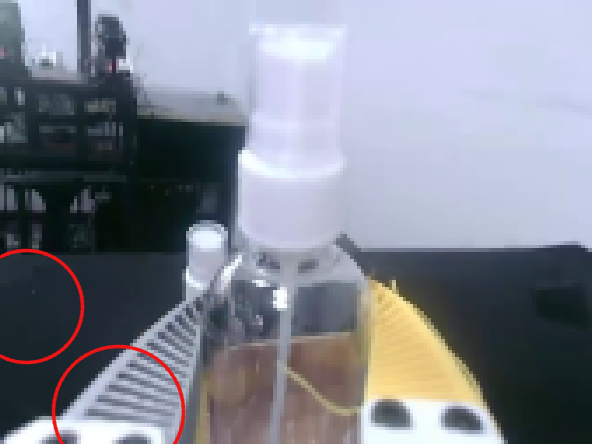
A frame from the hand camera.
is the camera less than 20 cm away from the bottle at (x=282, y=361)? yes
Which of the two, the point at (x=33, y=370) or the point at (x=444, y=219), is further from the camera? the point at (x=444, y=219)
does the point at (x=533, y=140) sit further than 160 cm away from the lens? no
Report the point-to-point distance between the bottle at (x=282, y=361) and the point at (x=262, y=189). 3.8 cm
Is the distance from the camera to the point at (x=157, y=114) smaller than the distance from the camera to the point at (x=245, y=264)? no
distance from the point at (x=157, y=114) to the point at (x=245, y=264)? 167.2 cm
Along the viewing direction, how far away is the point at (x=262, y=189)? 8.3 cm
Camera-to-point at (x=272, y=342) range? 9.1 cm
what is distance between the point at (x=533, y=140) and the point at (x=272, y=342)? 84.8 cm
